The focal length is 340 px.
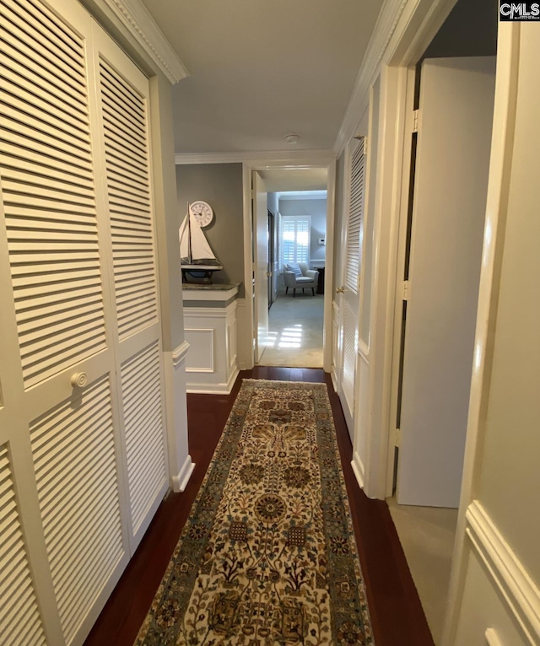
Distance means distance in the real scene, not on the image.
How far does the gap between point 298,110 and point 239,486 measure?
7.81ft

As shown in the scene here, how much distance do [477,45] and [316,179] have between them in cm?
327

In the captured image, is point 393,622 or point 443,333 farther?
point 443,333

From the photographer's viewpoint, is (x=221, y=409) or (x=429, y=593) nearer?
(x=429, y=593)

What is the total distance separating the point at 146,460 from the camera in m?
1.58

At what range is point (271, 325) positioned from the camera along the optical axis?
19.5 ft

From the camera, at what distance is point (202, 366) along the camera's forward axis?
10.5 feet

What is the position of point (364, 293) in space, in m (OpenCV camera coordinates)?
(0.54, -0.17, 1.96)

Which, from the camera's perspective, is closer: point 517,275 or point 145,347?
point 517,275

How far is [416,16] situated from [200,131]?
1.87 metres

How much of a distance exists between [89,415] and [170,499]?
3.14 ft

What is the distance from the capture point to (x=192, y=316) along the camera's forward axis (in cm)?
315

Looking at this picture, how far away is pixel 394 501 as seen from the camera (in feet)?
5.97

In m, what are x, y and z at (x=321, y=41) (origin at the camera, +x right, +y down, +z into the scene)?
(0.23, -1.24, 1.50)

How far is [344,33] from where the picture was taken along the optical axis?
1.45 metres

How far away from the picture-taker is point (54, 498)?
0.98 meters

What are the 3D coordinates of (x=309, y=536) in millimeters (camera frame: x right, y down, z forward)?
(185, 1010, 1610)

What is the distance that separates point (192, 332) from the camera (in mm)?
3178

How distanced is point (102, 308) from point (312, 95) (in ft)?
5.75

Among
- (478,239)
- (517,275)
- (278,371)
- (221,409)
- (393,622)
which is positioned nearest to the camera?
(517,275)

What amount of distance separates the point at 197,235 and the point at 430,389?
2653mm

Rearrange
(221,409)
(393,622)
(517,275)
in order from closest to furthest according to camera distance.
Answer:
(517,275), (393,622), (221,409)

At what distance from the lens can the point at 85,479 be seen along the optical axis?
3.69 ft
